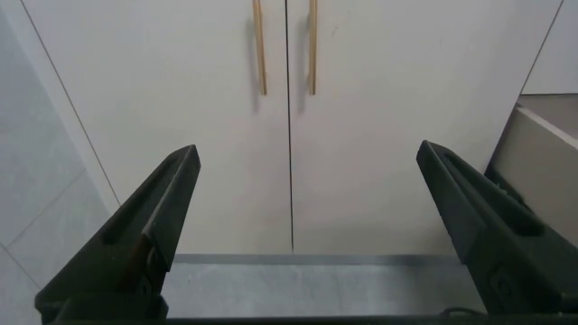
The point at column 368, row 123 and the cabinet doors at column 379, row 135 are 3.8 centimetres apart.
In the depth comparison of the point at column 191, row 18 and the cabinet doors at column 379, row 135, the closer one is the point at column 191, row 18.
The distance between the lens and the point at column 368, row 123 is 56.2 centimetres.
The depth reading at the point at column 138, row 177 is 65.3 centimetres.
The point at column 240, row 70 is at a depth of 50.6 centimetres.
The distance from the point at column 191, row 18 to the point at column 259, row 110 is 18.7 centimetres.
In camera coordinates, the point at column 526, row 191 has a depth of 53.3 centimetres.
